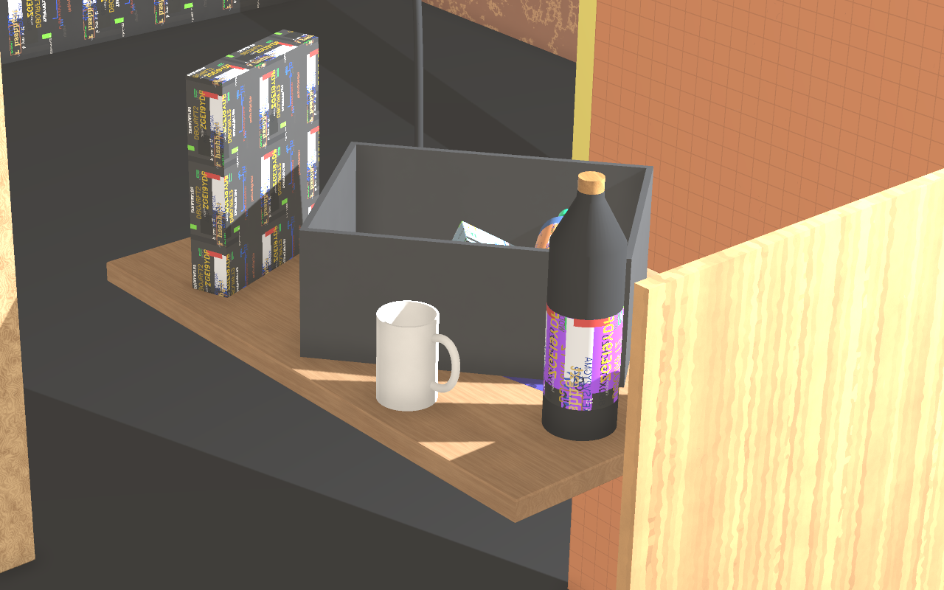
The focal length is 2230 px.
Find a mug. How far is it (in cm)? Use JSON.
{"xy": [411, 356], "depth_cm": 259.9}
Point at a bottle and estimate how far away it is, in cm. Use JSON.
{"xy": [584, 317], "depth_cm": 250.7}
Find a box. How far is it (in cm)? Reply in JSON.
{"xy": [251, 159], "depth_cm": 287.3}
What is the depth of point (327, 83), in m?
6.272
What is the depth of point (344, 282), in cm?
269.8
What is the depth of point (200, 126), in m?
2.817
